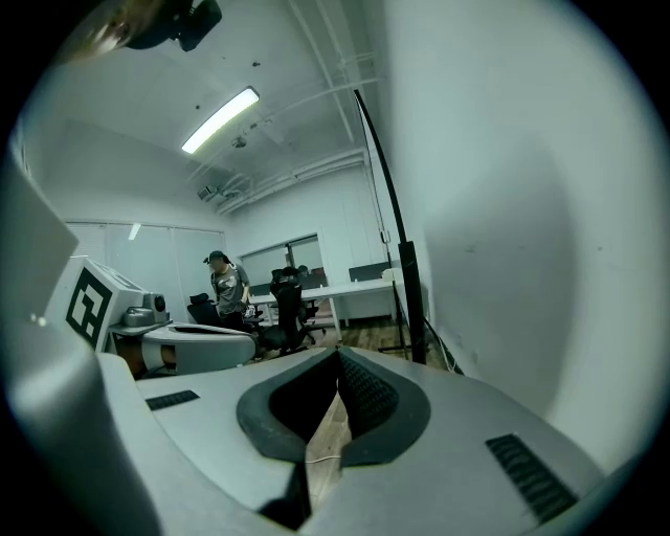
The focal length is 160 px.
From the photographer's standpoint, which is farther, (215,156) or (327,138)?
(327,138)

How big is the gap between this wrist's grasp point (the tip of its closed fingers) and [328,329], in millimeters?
2825

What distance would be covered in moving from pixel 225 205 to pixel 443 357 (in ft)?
15.108

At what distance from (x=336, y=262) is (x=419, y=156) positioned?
201.4 cm

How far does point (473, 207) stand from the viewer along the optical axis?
64.4 cm

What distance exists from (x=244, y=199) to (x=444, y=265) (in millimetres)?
3626

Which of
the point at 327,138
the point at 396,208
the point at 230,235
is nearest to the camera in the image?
the point at 396,208

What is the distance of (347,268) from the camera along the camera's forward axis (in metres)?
2.743

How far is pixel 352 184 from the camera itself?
265.2cm

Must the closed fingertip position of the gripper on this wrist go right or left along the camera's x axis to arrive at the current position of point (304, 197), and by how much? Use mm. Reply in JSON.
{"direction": "left", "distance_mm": 622}

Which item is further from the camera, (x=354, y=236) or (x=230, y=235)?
(x=230, y=235)

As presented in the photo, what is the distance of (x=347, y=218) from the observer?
8.870ft

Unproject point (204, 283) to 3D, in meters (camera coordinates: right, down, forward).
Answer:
(-2.645, 0.328, 2.635)

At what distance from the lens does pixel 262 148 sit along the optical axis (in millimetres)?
2475

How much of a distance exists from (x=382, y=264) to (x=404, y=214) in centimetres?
90.2

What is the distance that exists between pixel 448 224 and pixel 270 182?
117.41 inches

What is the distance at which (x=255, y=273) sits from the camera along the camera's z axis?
11.282 ft

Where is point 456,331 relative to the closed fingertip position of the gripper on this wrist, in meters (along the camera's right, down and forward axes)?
(1.007, 0.482, 0.965)

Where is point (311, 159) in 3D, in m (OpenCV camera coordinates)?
(-0.465, -2.011, 2.615)

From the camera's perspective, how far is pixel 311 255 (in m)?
2.991

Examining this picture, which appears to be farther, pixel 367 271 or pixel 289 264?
pixel 289 264

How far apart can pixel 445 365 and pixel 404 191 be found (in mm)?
2180

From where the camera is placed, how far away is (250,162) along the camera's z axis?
273.3 centimetres

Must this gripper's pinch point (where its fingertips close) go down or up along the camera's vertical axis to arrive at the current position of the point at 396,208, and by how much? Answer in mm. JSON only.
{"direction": "up", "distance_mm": 202}

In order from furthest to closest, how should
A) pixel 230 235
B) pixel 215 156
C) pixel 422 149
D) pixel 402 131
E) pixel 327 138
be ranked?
pixel 230 235
pixel 327 138
pixel 215 156
pixel 402 131
pixel 422 149

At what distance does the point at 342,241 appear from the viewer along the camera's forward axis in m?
2.744

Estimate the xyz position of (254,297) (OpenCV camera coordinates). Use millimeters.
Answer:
(-1741, 663, 3137)
